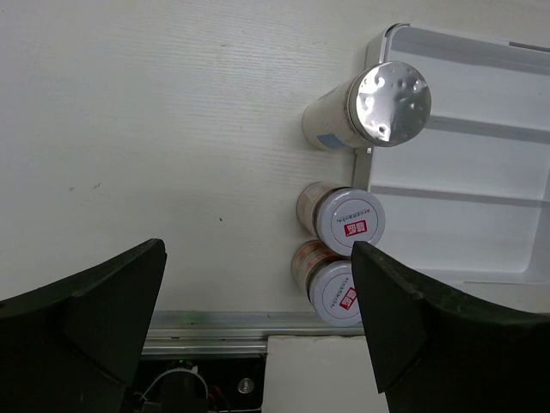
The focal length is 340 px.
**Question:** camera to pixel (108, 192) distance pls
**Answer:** Maybe 0.356 metres.

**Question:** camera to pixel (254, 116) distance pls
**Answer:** Maybe 0.367 metres.

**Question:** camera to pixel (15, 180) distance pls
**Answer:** Maybe 0.341 metres.

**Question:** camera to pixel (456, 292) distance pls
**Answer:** Maybe 0.087 metres.

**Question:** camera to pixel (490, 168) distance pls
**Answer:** Maybe 0.413 metres.

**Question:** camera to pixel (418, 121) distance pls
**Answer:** Maybe 0.238 metres.

